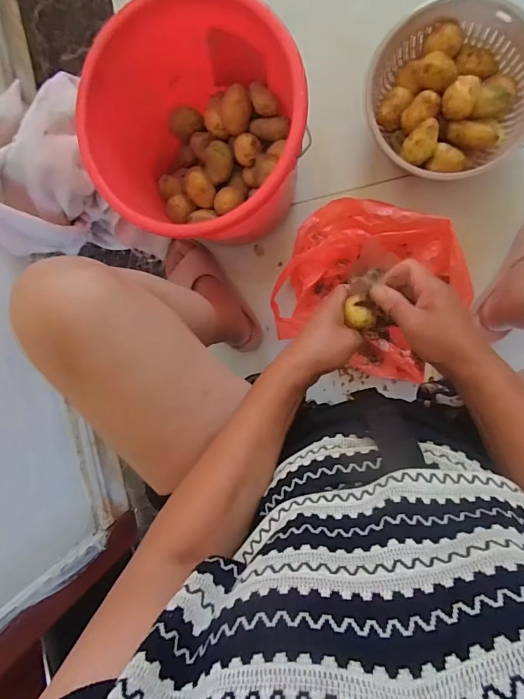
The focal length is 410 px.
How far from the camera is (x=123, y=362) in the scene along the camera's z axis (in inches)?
13.36

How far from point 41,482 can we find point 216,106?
639 mm

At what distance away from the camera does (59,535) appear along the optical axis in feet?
2.17

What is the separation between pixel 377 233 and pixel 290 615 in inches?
23.45

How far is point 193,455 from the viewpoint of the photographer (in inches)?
15.29

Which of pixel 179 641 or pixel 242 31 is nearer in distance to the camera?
pixel 179 641

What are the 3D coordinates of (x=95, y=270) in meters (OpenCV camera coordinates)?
(-0.139, -0.065, 0.358)

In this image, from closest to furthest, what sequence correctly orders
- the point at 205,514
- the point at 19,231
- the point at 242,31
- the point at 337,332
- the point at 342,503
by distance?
the point at 342,503
the point at 205,514
the point at 337,332
the point at 242,31
the point at 19,231

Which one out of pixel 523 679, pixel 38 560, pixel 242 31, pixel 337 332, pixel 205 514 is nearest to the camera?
pixel 523 679

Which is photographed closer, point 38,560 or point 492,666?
point 492,666

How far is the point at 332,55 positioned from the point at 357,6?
0.284 feet

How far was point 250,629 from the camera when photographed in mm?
206

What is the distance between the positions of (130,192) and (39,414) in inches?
14.81

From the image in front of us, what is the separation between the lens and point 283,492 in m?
0.35

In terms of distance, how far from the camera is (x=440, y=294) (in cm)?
38.0

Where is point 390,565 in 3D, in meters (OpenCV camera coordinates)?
(0.075, 0.127, 0.229)

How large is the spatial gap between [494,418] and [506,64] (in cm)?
61.9

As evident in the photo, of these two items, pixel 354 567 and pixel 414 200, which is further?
pixel 414 200

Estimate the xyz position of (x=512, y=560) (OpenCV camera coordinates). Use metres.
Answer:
(0.140, 0.119, 0.217)

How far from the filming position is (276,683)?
17.8 cm

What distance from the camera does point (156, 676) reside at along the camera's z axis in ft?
0.66

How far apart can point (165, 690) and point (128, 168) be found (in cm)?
62.4

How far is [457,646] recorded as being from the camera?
178 millimetres
